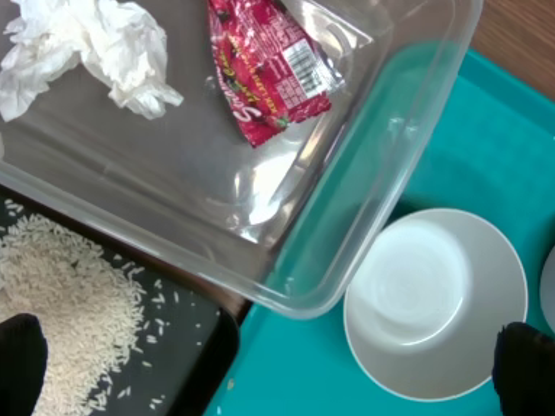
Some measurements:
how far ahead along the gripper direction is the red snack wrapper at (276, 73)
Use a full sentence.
Moving straight along its axis, the tool tip reaches the level of the red snack wrapper at (276, 73) after 21.0 centimeters.
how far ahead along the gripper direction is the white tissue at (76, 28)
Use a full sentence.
Moving straight along its axis, the tool tip reaches the level of the white tissue at (76, 28) after 17.6 centimeters.
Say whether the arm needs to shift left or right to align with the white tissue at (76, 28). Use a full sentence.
Relative to the gripper, the white tissue at (76, 28) is on the left.
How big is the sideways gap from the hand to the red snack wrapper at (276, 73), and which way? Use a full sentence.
Relative to the jaws, the side-to-side position of the red snack wrapper at (276, 73) is 0.3 centimeters right.
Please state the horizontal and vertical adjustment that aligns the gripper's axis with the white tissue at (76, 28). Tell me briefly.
It's 9.9 centimeters left and 3.4 centimeters up.
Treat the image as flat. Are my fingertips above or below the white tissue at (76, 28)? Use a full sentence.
The fingertips appear below the white tissue at (76, 28) in the image.
